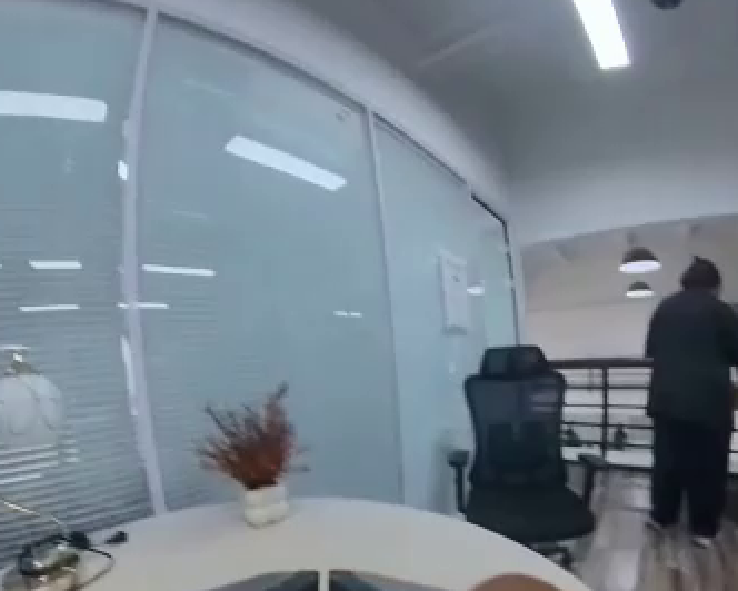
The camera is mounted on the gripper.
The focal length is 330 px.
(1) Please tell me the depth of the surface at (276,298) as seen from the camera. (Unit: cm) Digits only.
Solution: 110.5
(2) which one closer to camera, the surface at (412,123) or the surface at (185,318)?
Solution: surface at (185,318)
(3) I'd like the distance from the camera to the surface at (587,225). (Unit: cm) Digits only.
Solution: 285.8
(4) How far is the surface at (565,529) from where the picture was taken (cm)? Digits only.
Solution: 92.9
